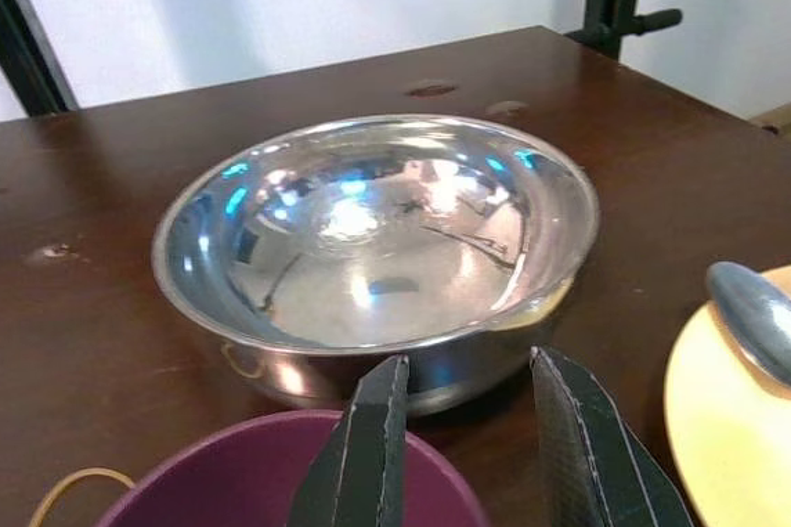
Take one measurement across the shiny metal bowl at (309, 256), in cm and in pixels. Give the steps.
Physical size ≈ 17.0 cm
Endpoints: (154, 247), (574, 273)
Size in pixels = √((574 − 154)² + (273 − 247)²) = 421 px
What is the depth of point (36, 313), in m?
0.313
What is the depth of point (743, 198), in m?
0.351
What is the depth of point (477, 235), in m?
0.284
